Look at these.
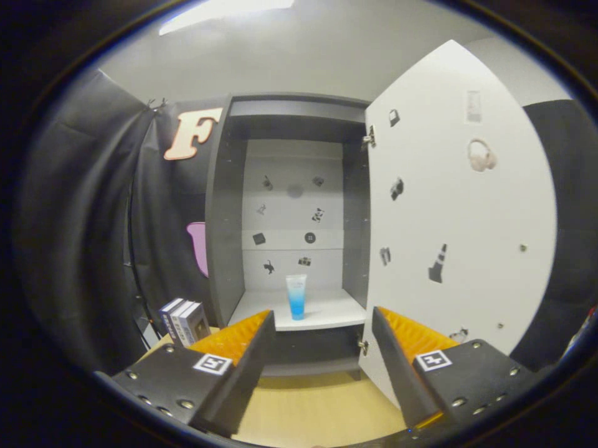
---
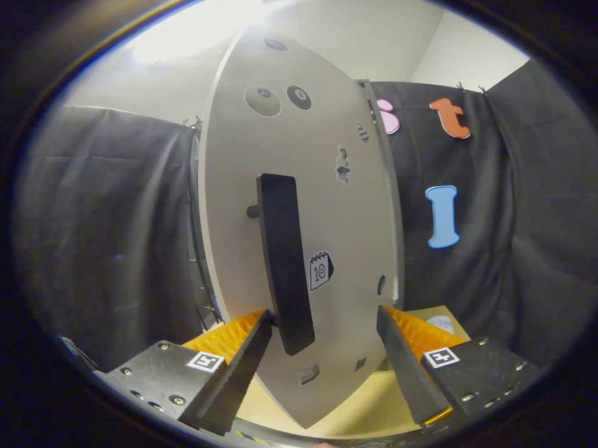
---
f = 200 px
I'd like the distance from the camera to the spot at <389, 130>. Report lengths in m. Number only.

0.790

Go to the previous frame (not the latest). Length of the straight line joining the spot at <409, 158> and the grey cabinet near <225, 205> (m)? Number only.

0.419

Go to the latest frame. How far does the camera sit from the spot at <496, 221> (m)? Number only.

0.650

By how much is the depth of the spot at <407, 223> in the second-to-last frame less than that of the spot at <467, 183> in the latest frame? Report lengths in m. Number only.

0.403

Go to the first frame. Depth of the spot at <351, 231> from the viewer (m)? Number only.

0.613

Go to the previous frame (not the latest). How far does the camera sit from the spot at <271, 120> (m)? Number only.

0.467

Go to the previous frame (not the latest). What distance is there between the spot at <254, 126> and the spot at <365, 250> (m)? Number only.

0.503

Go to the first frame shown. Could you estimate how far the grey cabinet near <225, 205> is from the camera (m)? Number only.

0.486

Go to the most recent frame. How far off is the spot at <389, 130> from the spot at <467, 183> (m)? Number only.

0.468

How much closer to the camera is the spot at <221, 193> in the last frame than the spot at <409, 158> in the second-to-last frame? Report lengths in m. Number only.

0.149

